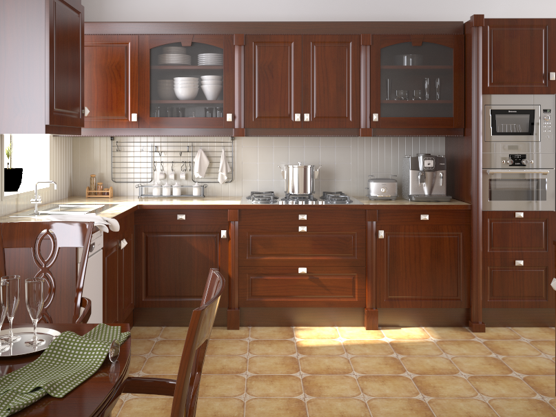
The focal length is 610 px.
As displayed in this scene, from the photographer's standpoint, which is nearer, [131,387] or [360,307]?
[131,387]

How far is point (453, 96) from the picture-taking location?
4.08 metres

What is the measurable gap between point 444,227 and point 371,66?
117 centimetres

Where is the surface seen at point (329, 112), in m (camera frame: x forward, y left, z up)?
(4.07, -0.35, 0.64)

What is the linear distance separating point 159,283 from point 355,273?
4.21ft

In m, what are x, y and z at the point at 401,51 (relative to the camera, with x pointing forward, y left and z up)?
(4.04, -0.83, 1.06)

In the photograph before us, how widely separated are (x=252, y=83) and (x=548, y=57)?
194 cm

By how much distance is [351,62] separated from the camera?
4041mm

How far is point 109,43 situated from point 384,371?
8.75 ft

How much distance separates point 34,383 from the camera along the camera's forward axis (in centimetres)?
117

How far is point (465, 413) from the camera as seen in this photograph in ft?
9.46

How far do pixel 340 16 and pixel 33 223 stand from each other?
305cm

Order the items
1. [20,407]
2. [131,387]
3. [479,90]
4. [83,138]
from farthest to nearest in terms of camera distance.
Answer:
[83,138]
[479,90]
[131,387]
[20,407]

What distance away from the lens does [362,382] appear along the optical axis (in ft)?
10.5

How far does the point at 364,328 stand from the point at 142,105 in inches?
82.1

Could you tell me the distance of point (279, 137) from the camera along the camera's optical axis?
4539 millimetres

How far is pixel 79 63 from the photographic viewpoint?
3.15m

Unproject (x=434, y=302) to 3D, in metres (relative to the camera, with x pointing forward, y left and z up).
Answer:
(4.11, -1.02, -0.60)

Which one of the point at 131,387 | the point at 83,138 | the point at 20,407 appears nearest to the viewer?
the point at 20,407

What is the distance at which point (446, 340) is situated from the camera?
3.89m

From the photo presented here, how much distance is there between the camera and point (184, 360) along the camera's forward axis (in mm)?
1064

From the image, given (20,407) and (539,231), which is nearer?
(20,407)

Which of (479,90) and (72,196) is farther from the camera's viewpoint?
(72,196)
